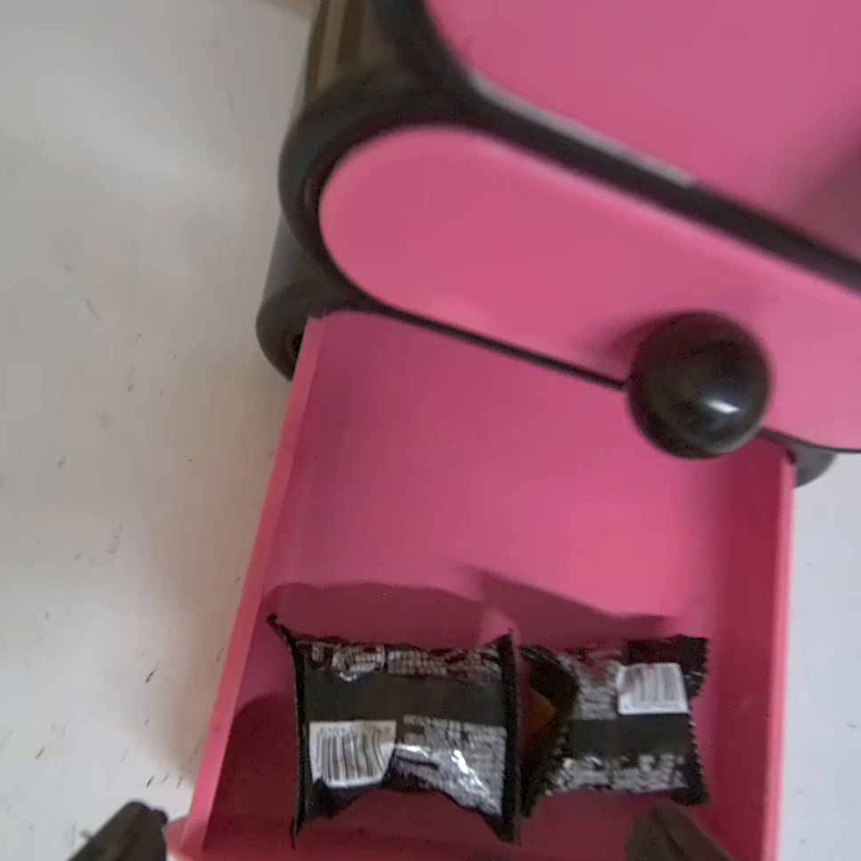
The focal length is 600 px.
Can you tell me the distance from the gripper's fingers to the DRYCAKE packet at pixel (409,715)? A rough figure will do.
About 6 centimetres.

In the direction the fingers point, how far is the barcode at pixel (349,745) ahead of the jaws? A rough figure will do.
About 5 centimetres.

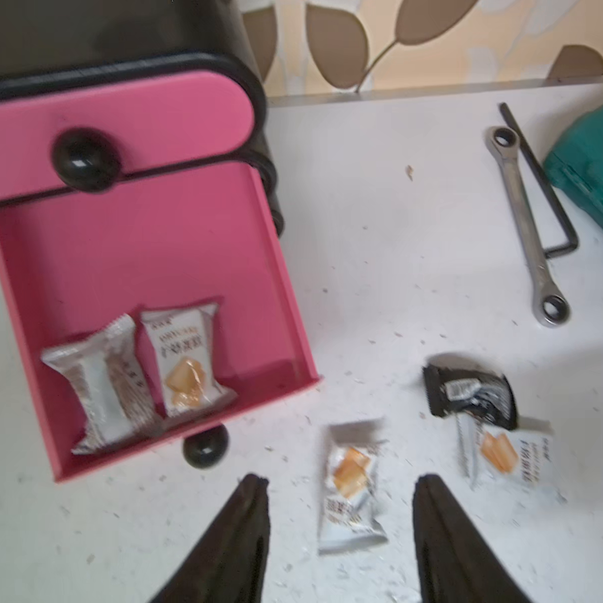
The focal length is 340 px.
Can you tell me the distance from the gripper's fingers to the black packet at pixel (476,392)? A rough figure will do.
About 21 centimetres.

In the direction the fingers point, how far is the white cookie packet at pixel (352,530) ahead of the jaws? A rough figure will do.
About 8 centimetres.

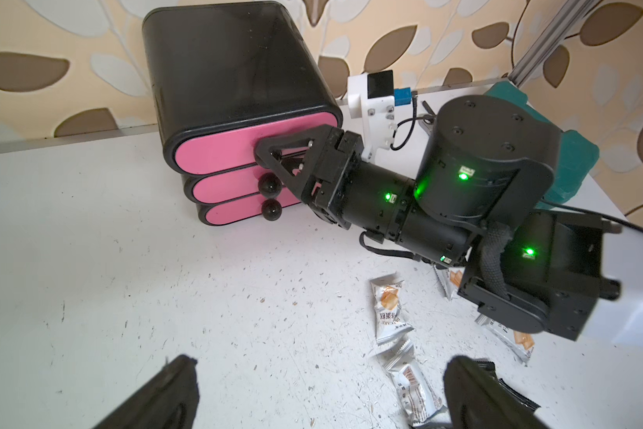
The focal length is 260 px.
Can you tell me the distance from the gripper's fingers to the white packet at pixel (385,285)? A rough figure will do.
About 30 centimetres.

